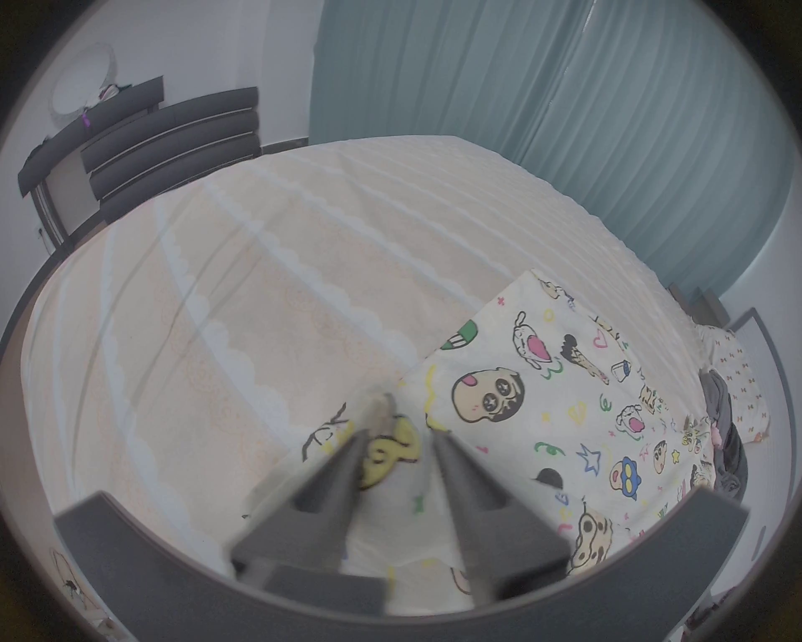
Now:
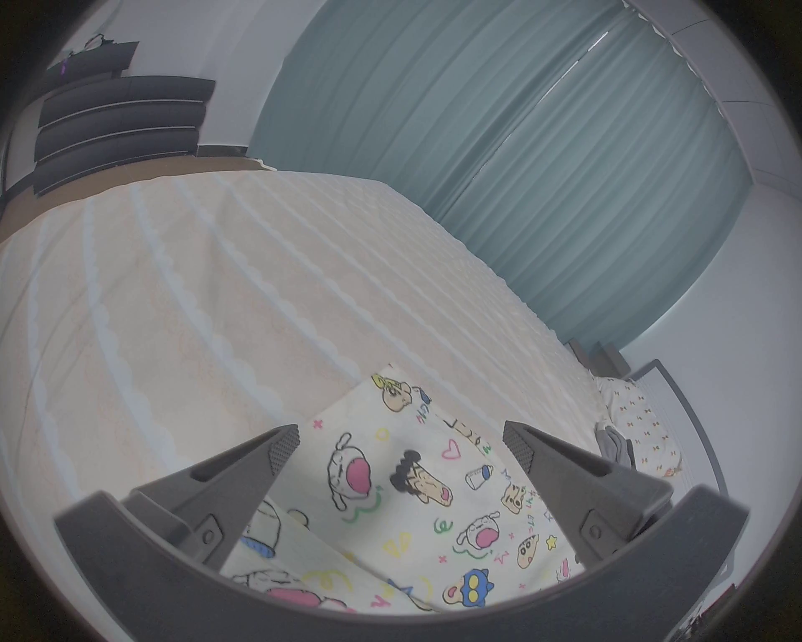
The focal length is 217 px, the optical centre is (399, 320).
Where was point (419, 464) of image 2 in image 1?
[577, 349]
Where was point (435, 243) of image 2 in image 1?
[526, 183]
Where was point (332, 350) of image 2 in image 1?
[485, 255]
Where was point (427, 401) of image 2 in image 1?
[571, 299]
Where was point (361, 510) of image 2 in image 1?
[552, 371]
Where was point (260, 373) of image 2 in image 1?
[438, 268]
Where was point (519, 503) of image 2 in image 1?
[652, 406]
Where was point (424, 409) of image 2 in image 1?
[571, 303]
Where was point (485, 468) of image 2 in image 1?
[625, 363]
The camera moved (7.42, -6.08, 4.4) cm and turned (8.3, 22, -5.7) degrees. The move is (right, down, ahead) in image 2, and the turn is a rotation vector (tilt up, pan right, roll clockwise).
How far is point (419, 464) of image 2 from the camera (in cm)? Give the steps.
Same point in image 1: (577, 349)
Lens distortion: too large to triangulate
Estimated depth ≈ 16.9 cm
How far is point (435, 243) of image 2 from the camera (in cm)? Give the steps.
Same point in image 1: (526, 183)
Lens distortion: too large to triangulate
Estimated depth ≈ 69.9 cm
